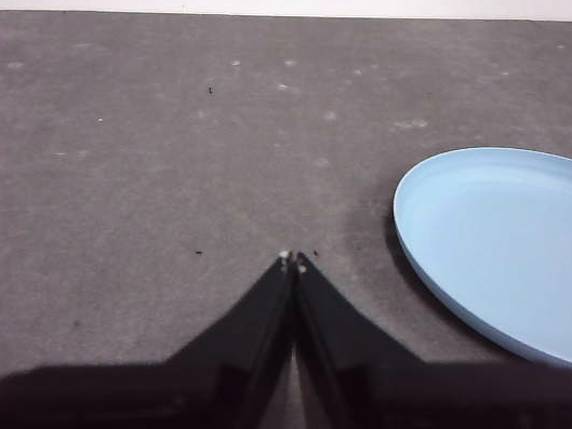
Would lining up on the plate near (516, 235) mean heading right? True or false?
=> true
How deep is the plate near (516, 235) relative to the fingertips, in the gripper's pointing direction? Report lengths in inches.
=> The plate near (516, 235): 7.6 inches.
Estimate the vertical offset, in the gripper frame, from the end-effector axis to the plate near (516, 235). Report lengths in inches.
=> Move 3.4 inches down.
